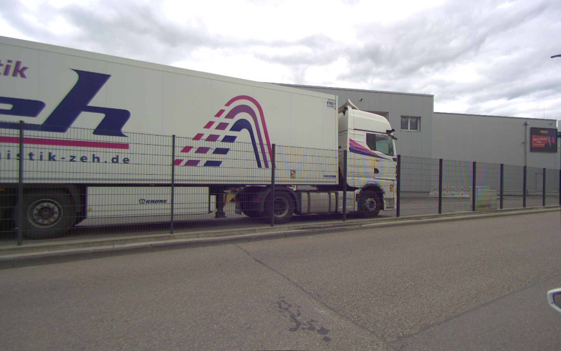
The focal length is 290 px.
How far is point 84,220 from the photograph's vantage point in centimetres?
883

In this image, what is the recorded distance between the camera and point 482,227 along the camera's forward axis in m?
9.20

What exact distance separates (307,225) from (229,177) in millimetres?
2526

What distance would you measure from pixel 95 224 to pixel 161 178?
2.60 m

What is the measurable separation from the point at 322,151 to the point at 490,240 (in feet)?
16.4

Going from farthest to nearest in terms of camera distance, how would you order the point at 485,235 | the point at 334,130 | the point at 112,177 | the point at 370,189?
1. the point at 370,189
2. the point at 334,130
3. the point at 485,235
4. the point at 112,177

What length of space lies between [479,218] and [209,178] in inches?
400

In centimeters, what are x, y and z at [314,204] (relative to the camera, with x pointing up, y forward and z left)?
(-83, 916, -103)

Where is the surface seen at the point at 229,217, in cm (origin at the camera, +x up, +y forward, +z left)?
(-119, 894, 165)

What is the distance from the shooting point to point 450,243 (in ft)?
22.2

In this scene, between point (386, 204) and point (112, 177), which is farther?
point (386, 204)

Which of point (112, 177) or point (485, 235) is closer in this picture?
point (112, 177)

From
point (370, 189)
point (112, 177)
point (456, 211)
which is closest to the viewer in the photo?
point (112, 177)

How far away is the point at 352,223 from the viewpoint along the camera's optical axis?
27.8ft

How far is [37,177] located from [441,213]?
12.5m

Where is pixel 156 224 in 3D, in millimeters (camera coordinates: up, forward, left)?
(-1165, 7429, 3259)

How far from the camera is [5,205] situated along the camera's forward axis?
5883 mm

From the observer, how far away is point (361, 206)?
10050mm

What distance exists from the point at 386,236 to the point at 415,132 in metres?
23.5

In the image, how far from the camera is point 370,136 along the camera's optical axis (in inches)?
421

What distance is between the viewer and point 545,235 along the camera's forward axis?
801 cm

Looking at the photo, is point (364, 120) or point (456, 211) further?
point (456, 211)

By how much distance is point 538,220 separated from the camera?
1100cm
